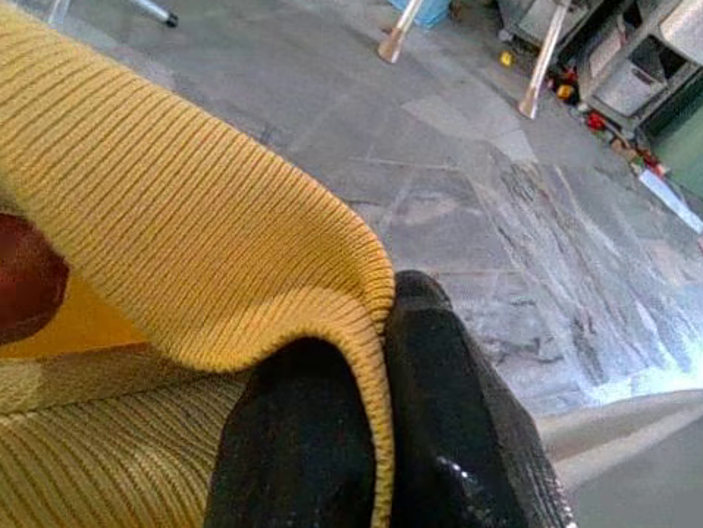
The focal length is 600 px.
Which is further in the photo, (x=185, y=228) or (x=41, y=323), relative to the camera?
(x=41, y=323)

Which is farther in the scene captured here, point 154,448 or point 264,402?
point 154,448

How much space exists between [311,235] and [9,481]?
0.158ft

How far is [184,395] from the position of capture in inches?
3.39

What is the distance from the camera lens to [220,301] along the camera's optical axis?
74 millimetres

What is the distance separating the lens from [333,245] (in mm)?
76

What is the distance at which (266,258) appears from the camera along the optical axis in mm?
75

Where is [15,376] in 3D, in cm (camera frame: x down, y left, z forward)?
(1.5, 4.4, 7.6)

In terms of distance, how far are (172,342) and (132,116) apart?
0.091 ft

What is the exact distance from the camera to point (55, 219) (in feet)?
0.220

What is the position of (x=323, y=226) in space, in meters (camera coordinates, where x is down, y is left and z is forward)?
(-0.005, 0.004, 0.077)

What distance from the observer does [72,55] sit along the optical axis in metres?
0.069

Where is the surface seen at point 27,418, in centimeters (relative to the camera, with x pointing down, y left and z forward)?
(2.0, 4.2, 7.6)

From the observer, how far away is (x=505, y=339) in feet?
3.892

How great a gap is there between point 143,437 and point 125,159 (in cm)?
4.0

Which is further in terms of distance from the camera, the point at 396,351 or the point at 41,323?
the point at 41,323

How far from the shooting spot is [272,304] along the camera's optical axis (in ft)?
0.241

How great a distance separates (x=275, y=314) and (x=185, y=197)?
0.058 ft

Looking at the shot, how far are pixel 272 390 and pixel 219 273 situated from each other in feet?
0.060

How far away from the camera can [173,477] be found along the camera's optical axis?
0.268ft
